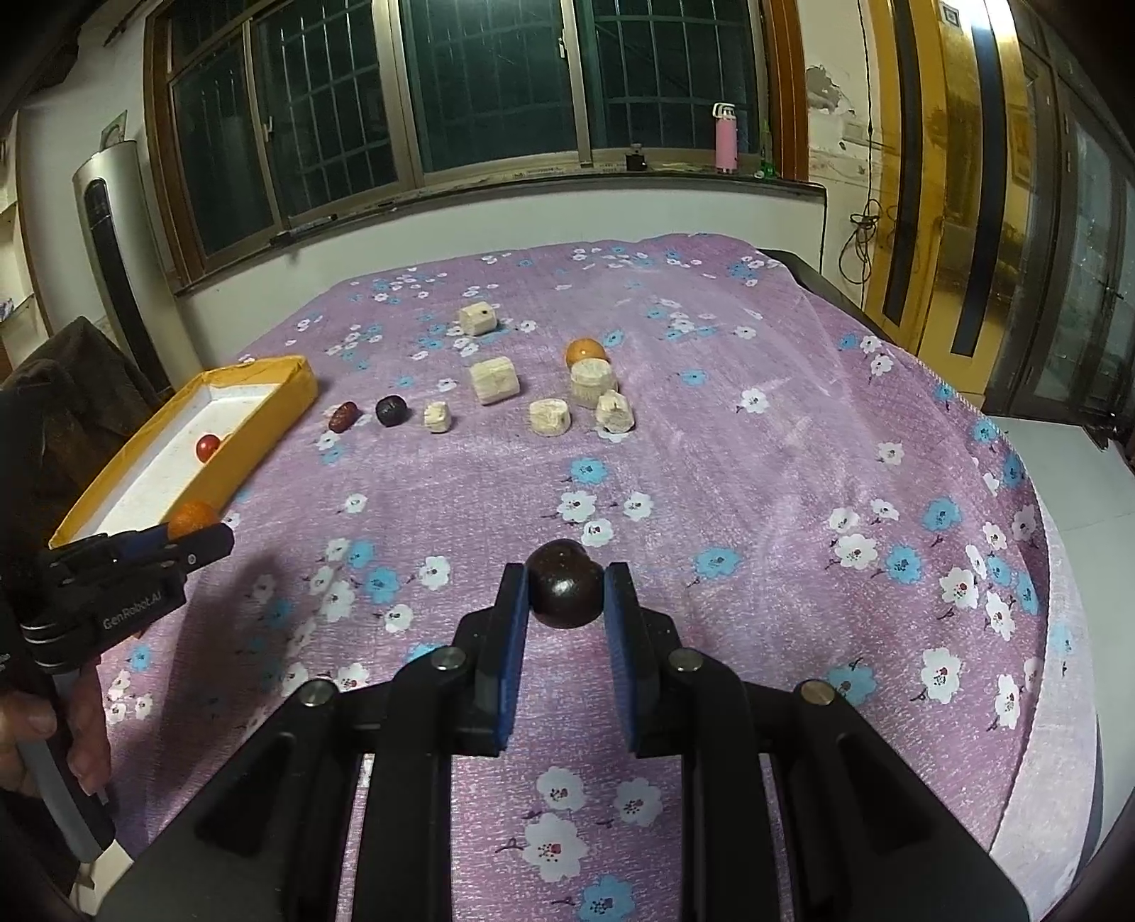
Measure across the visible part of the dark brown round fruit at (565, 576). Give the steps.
Physical size ≈ 2.5 cm
Edges: (563, 539), (569, 629)
Size in the image = √((569 - 563)² + (629 - 539)²) = 90 px
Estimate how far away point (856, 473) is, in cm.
21.0
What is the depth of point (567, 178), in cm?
109.7
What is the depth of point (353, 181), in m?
1.289
